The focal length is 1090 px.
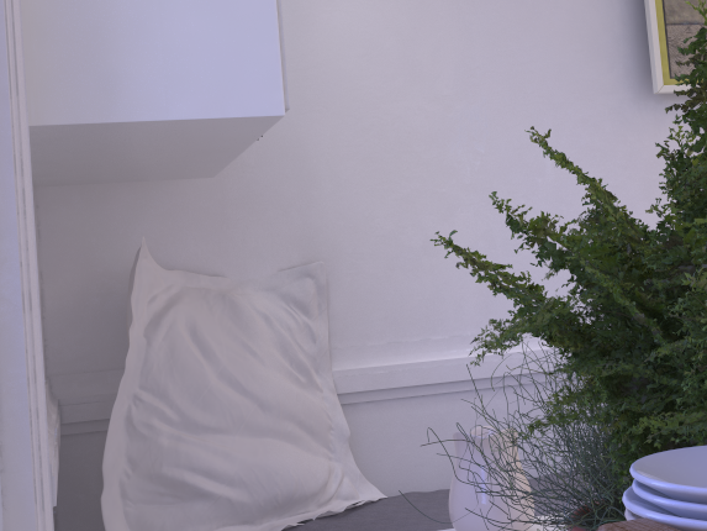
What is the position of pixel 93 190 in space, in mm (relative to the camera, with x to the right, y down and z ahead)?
(-591, -170, 2478)

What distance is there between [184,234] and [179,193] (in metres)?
0.09

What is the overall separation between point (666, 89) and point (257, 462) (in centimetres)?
141

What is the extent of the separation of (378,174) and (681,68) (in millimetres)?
849

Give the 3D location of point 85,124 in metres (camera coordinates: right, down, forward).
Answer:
(-0.38, -0.20, 1.56)

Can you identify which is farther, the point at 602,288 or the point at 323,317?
the point at 323,317

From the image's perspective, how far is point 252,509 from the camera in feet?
7.38

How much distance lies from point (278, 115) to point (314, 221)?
3.23 ft

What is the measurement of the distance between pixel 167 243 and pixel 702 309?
1958 mm

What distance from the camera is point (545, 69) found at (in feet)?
9.09

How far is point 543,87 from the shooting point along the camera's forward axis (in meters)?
2.77

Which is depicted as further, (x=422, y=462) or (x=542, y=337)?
(x=422, y=462)

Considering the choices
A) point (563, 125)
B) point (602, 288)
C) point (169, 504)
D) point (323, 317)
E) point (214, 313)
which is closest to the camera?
point (602, 288)

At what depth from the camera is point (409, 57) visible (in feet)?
8.79

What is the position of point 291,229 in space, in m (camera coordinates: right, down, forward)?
(-0.15, -0.09, 2.59)

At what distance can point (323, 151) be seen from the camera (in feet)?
8.58

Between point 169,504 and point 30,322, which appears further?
point 169,504

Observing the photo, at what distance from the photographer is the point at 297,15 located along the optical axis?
103 inches

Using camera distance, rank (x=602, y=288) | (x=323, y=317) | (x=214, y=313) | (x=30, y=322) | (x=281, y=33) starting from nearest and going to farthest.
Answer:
(x=602, y=288) → (x=30, y=322) → (x=281, y=33) → (x=214, y=313) → (x=323, y=317)

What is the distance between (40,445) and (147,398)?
85 cm

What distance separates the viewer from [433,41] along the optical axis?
8.85 feet

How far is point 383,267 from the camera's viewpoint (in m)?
2.64

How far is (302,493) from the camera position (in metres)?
2.32
